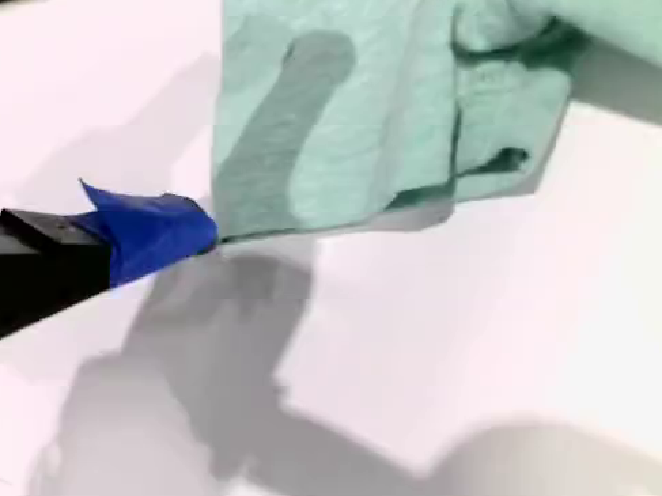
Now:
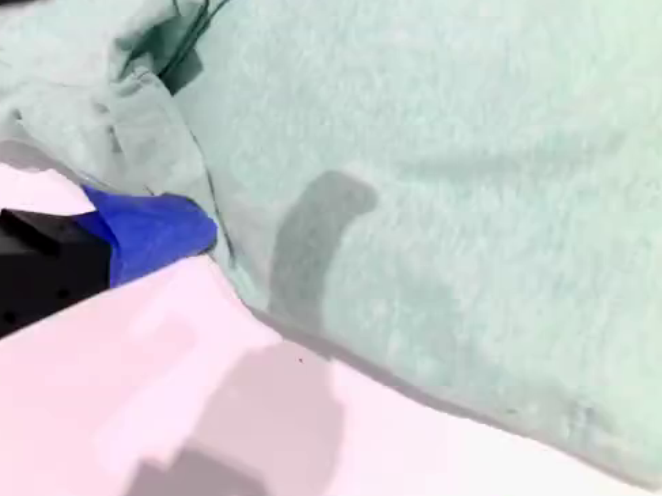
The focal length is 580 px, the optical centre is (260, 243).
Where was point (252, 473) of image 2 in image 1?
out of view
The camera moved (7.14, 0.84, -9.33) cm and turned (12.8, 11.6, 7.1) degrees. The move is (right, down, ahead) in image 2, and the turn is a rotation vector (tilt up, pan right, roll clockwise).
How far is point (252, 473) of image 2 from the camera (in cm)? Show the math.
Same point in image 1: out of view, so can't triangulate
Depth: about 14.3 cm
